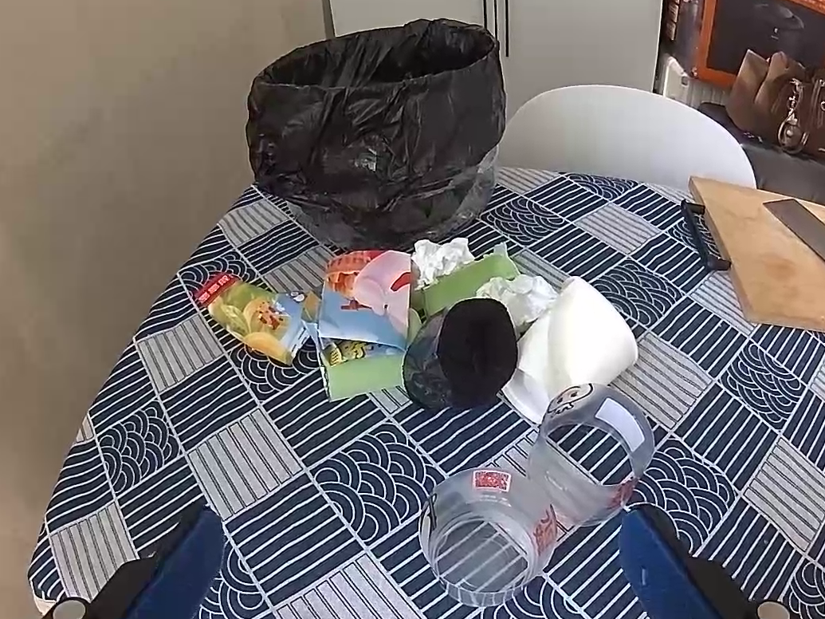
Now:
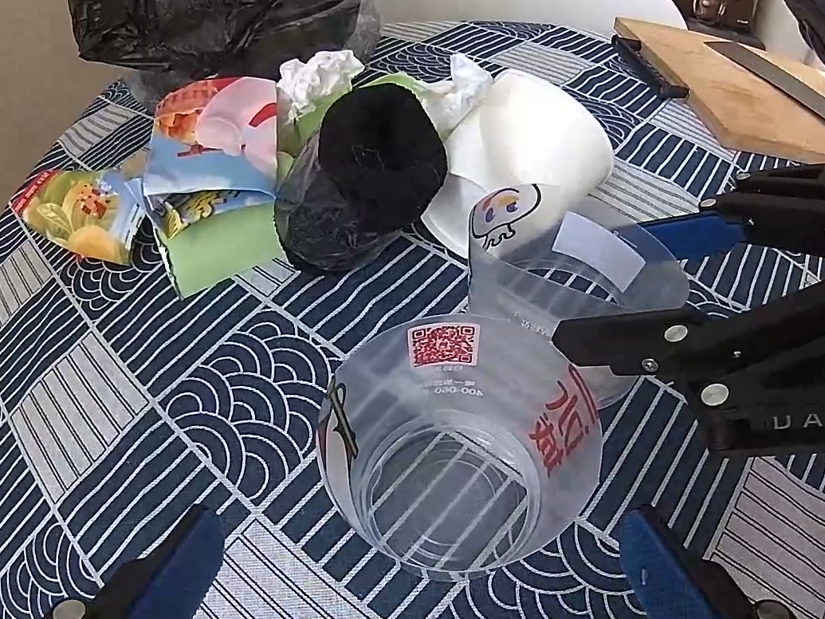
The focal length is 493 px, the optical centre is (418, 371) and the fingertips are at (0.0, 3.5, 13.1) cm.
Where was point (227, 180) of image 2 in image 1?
[375, 336]
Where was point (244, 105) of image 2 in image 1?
[388, 271]
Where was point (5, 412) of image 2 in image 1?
[183, 450]
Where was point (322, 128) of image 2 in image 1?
[442, 329]
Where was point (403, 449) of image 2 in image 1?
[462, 527]
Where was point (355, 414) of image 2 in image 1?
[440, 508]
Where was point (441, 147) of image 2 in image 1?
[515, 349]
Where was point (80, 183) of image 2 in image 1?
[259, 298]
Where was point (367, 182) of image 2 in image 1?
[464, 382]
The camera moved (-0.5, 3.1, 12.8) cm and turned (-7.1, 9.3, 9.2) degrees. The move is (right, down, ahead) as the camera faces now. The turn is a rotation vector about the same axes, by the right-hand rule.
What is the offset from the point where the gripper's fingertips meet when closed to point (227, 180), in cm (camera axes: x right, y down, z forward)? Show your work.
Same point in image 1: (375, 336)
Lens distortion: too large to triangulate
Estimated depth ≈ 20.2 cm
Right of the camera ≈ -8.8 cm
Down from the camera ≈ -8.8 cm
Offset = (right, down, depth) - fingertips = (-8.8, -8.8, 20.2) - (0.0, 3.5, 13.1) = (-8.8, -12.3, 7.1) cm
Would the fingertips close on that exact spot? no
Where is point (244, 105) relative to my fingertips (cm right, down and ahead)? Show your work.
Same point in image 1: (388, 271)
Lens distortion: too large to triangulate
Estimated depth ≈ 22.4 cm
Right of the camera ≈ -9.3 cm
Down from the camera ≈ -14.2 cm
Offset = (right, down, depth) - fingertips = (-9.3, -14.2, 22.4) - (0.0, 3.5, 13.1) = (-9.3, -17.7, 9.3) cm
Would the fingertips close on that exact spot? no
